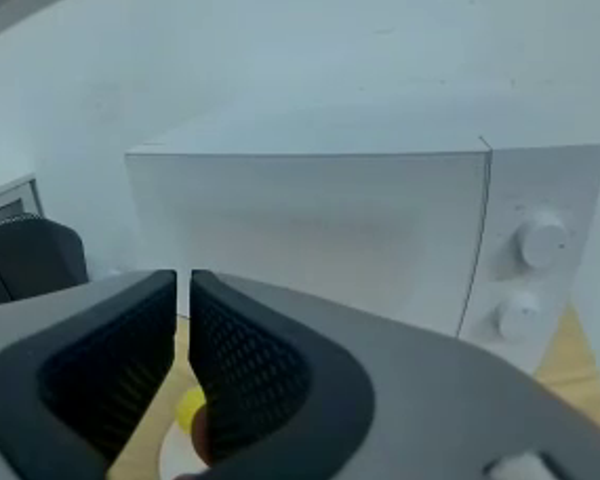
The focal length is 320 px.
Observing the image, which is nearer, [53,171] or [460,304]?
[460,304]

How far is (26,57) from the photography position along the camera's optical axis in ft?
2.180

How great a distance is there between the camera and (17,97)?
2.514ft

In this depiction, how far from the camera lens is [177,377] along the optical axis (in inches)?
14.84

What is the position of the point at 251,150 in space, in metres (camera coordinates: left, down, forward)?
(0.042, -0.080, 0.283)

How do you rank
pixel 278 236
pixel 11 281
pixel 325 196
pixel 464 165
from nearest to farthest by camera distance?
1. pixel 464 165
2. pixel 325 196
3. pixel 278 236
4. pixel 11 281

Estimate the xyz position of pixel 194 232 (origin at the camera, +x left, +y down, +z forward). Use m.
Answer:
(0.115, -0.004, 0.351)

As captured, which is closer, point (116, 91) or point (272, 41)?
point (272, 41)

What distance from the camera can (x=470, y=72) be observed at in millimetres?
478

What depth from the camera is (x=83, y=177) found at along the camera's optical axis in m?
0.848

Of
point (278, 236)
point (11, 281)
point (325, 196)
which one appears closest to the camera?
point (325, 196)

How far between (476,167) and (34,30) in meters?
1.157

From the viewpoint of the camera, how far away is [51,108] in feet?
2.433

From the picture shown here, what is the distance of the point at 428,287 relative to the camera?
307 millimetres

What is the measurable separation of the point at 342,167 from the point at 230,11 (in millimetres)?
458

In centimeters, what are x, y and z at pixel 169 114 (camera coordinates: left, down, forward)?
(29.1, -27.8, 64.7)

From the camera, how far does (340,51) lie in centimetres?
50.0

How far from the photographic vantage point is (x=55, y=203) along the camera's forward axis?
3.180ft

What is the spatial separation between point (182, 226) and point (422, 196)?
9.63 inches

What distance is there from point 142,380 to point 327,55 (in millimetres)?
556

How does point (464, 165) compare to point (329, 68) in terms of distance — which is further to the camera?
point (329, 68)

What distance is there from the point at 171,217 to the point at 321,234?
169 mm
